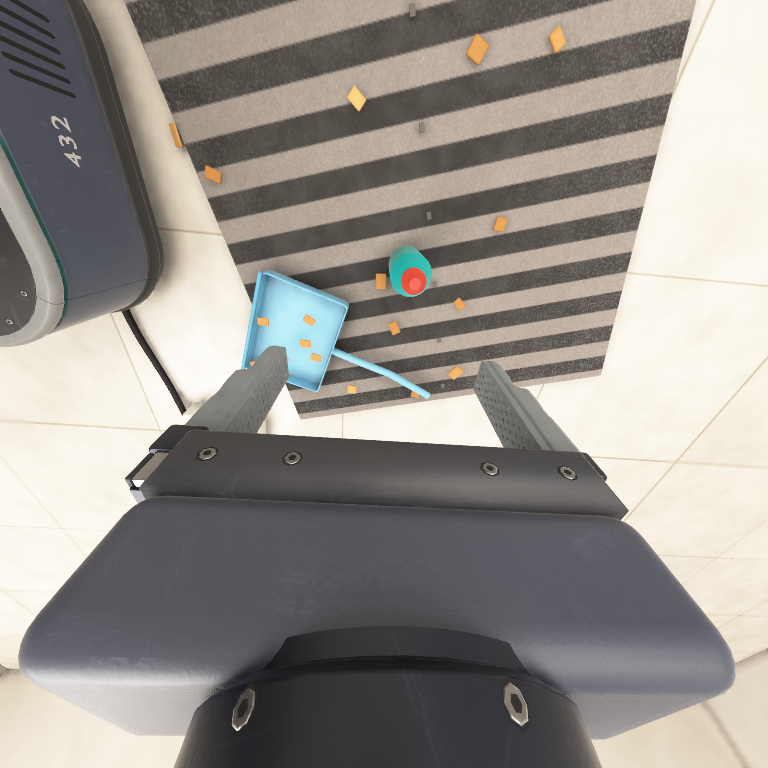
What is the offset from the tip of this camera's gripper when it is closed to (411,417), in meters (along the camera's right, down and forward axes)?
(0.074, 0.099, 0.584)

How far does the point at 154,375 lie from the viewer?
678 mm

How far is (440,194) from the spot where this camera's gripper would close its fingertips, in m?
0.463

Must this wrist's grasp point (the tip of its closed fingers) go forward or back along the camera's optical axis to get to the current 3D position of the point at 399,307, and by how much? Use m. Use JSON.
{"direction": "forward", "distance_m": 0.421}

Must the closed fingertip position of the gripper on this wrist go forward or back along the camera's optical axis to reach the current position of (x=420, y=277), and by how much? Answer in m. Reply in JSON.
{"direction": "forward", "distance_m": 0.221}

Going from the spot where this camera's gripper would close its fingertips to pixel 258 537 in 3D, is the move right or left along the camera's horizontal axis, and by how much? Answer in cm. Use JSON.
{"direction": "left", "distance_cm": 2.3}

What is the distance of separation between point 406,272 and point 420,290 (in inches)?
1.24

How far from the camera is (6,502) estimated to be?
0.924 meters

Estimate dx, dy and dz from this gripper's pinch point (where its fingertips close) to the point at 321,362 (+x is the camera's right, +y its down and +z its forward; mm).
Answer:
(-145, -41, 484)

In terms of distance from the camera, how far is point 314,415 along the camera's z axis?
730mm

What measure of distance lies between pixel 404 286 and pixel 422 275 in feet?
0.094

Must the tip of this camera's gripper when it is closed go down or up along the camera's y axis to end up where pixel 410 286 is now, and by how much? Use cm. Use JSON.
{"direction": "up", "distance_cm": 12.6}

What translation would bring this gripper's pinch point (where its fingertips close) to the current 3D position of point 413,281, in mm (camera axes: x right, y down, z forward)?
(41, -132, 218)

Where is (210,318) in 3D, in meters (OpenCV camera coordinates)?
(-0.377, -0.142, 0.606)

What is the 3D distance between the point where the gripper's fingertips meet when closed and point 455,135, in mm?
491

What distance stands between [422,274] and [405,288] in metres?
0.030

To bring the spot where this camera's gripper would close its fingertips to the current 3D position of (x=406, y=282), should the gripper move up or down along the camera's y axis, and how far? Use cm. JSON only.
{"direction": "up", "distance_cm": 13.3}

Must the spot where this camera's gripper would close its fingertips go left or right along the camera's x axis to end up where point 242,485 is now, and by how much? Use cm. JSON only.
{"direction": "left", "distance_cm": 3.1}

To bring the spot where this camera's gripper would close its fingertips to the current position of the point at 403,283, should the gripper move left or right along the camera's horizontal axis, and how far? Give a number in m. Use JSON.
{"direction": "right", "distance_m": 0.028}

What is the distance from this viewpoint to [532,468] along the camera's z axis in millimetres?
73
